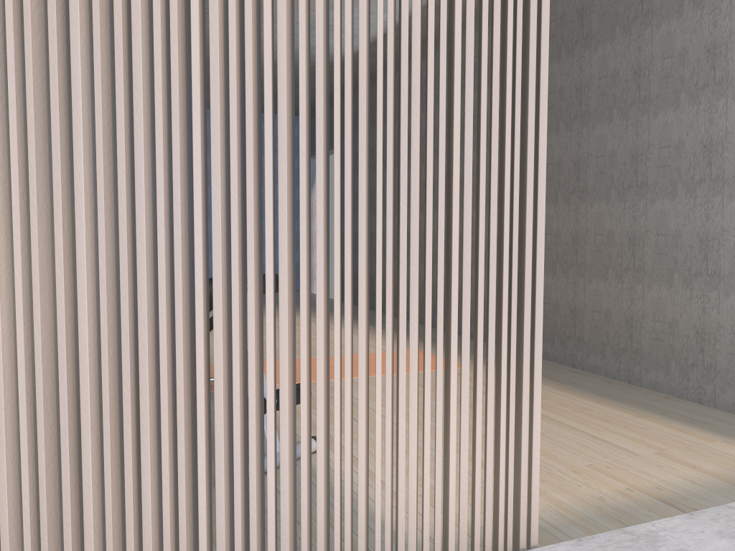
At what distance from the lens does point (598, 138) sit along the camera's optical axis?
4.10 metres

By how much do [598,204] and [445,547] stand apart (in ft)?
10.7

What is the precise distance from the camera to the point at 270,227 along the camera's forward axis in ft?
3.60

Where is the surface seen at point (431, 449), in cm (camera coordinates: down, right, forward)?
(74, 27, 272)

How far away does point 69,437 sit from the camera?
1.00 metres

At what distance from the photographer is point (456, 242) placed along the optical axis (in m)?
1.24

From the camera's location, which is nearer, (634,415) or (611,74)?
(634,415)

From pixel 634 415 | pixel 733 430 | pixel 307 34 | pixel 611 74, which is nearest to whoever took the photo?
pixel 307 34

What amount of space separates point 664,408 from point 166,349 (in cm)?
306

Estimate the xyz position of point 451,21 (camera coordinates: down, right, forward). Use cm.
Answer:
(-50, 16, 125)

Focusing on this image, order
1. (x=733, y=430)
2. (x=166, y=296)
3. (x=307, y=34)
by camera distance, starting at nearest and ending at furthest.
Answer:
(x=166, y=296) < (x=307, y=34) < (x=733, y=430)

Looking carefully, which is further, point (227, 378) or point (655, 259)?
point (655, 259)

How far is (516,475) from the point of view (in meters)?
1.38

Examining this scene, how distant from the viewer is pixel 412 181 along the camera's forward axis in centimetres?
120

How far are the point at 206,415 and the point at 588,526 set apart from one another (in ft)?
4.76

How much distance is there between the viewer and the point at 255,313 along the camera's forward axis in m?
1.10

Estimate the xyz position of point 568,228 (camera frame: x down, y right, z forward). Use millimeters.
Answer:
(-323, 1385, 4380)

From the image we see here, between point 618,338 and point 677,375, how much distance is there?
47 cm

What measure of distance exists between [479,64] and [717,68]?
8.75ft

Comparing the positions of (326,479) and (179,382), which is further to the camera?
(326,479)

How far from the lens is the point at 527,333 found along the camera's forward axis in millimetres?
1326

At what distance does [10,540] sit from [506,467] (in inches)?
36.9

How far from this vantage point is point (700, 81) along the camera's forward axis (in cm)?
340
